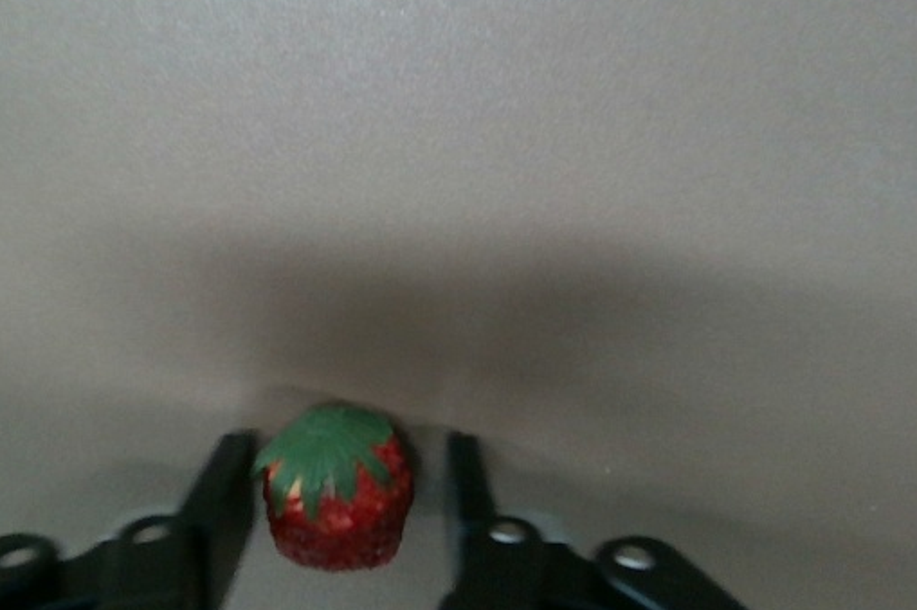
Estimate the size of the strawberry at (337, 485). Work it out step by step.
Real size ≈ 3.2 cm
Edges: (319, 408), (357, 567)
Size in pixels = √((357 - 319)² + (567 - 408)²) = 163 px
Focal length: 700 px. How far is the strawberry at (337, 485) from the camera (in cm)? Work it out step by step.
Distance from the camera = focal length × real size / size in pixels = 700 × 3.2 / 163 = 13.7 cm
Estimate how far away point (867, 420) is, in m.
0.151
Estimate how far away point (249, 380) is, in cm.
15.5
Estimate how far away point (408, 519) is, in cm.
15.8
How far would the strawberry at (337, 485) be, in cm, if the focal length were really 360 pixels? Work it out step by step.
Distance from the camera = focal length × real size / size in pixels = 360 × 3.2 / 163 = 7.1 cm
